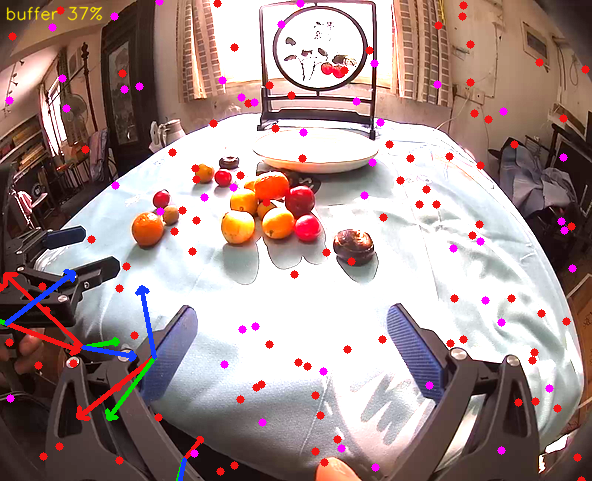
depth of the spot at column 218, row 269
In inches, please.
around 9.0 inches
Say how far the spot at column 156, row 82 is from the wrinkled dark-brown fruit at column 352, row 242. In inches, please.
around 75.4 inches
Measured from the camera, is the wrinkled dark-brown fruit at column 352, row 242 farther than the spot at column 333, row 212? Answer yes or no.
no
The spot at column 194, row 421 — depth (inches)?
around 4.1 inches
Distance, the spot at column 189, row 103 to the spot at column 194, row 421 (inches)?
around 68.9 inches
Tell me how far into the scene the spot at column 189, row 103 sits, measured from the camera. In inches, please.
around 50.6 inches
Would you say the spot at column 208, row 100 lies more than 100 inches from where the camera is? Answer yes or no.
no
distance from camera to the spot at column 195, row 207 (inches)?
around 12.9 inches
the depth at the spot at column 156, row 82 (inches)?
around 46.9 inches
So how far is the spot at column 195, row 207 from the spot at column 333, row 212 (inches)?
around 8.2 inches
